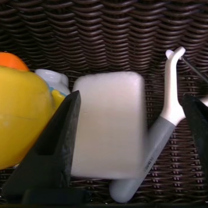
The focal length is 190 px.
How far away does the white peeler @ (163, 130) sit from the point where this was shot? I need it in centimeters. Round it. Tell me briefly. About 16 centimeters from the camera.
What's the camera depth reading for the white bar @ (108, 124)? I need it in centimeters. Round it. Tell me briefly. I'd estimate 16 centimeters.
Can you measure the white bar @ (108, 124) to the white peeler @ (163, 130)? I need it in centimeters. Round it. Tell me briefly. Around 5 centimeters, point to point.
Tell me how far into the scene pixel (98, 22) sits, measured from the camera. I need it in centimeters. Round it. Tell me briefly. The camera is 14 centimeters from pixel (98, 22).
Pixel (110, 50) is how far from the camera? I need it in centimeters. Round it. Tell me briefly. Somewhere near 17 centimeters.
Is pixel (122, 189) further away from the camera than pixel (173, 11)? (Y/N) Y.
